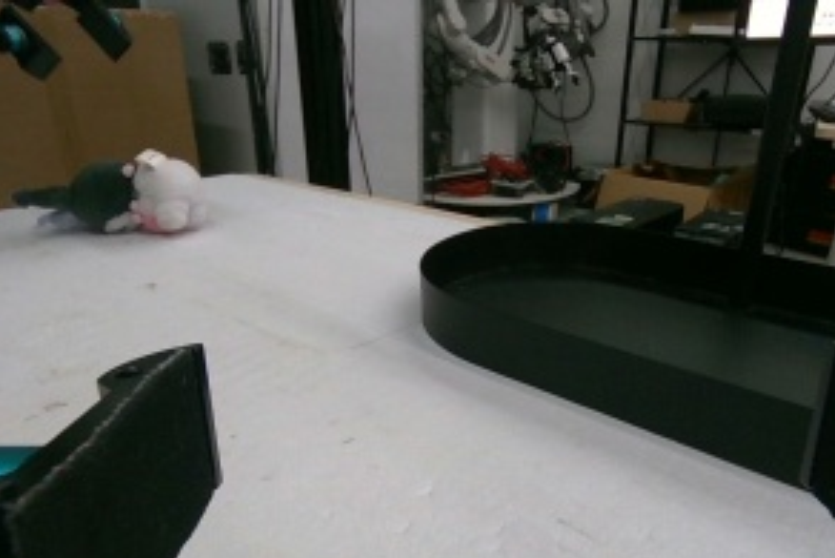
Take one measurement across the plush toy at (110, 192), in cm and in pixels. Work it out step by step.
Actual span ≈ 5.1 cm
Edge pixels: (109, 230), (111, 165)
Apparent span = sqrt((111 - 109)^2 + (230 - 165)^2) = 65 px
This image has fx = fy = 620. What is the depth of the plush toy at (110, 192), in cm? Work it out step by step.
Depth = focal length * actual span / apparent span = 620 * 5.1 / 65 = 48.6 cm
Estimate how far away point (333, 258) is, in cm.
43.5
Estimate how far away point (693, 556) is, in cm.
17.8
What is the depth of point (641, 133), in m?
3.193
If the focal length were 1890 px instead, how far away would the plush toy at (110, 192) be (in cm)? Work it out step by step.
Depth = focal length * actual span / apparent span = 1890 * 5.1 / 65 = 148.3 cm
